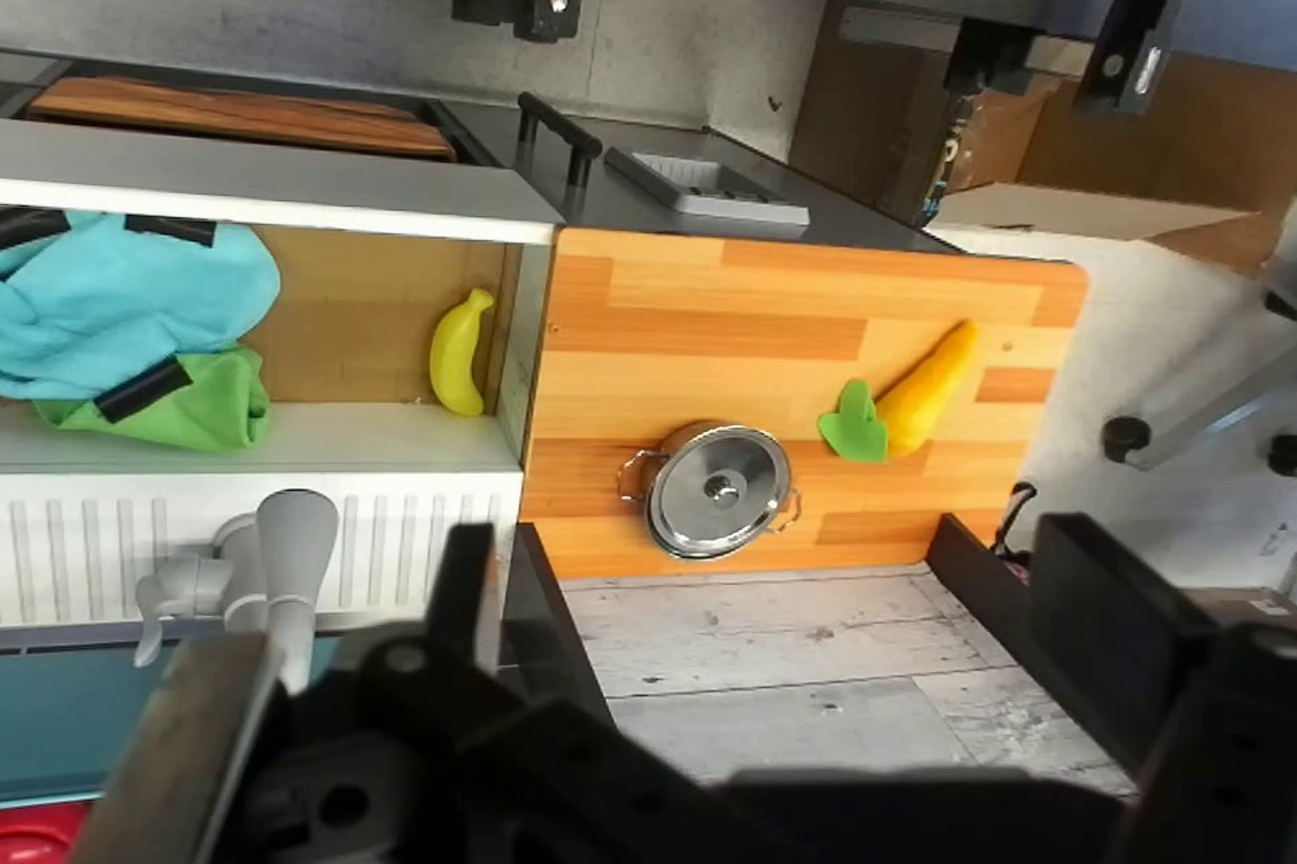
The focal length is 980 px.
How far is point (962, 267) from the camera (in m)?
0.688
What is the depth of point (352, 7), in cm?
101.3
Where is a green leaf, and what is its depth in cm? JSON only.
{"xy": [853, 434], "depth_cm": 71.8}
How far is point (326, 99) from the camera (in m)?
0.963
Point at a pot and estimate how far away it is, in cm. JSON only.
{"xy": [711, 494], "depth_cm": 67.7}
